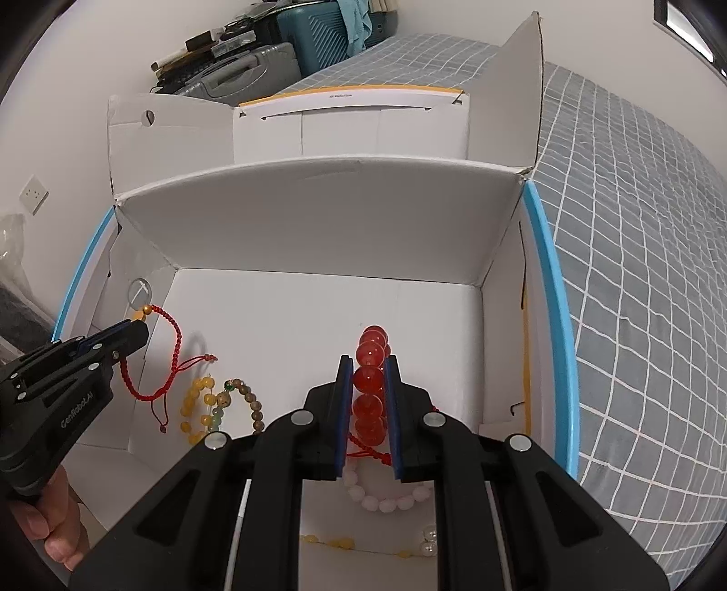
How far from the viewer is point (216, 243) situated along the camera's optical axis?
0.714ft

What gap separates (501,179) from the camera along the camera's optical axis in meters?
0.130

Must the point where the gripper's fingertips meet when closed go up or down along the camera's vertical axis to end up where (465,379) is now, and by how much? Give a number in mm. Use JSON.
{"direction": "down", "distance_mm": 24}

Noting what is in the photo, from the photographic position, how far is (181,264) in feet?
0.853

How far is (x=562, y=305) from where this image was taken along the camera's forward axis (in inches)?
3.56

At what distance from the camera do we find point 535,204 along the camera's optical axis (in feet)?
0.377

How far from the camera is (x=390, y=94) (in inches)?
11.54

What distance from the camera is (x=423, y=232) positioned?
0.179 m

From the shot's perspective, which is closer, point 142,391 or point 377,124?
point 142,391

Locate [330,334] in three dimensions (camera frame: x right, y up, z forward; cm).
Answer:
(-3.2, -3.0, 21.6)

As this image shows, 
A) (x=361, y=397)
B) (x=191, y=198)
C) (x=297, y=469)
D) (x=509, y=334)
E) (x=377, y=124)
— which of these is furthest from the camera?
(x=377, y=124)

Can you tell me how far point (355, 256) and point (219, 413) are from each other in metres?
0.168

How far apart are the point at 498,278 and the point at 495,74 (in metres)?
0.183

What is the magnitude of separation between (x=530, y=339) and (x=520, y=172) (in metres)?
0.087

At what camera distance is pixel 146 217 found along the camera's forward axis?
0.615ft

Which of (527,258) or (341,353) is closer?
(527,258)

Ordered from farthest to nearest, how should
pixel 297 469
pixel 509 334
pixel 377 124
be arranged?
1. pixel 377 124
2. pixel 509 334
3. pixel 297 469

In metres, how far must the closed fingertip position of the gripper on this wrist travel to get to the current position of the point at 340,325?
0.095

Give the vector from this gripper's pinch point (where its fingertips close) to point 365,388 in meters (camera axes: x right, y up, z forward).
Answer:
(-0.003, -0.003, -0.013)

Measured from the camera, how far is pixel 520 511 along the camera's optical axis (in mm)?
44

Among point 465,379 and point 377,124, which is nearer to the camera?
point 465,379

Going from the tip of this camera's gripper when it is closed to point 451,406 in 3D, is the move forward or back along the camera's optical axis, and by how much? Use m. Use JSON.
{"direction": "forward", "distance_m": 0.052}

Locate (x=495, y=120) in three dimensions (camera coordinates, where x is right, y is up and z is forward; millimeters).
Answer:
(105, 149, 185)

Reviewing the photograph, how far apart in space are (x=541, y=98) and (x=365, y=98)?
0.267 m

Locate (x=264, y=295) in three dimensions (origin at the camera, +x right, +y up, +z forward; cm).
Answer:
(-9.5, 0.1, 23.9)

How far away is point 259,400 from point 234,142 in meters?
0.368
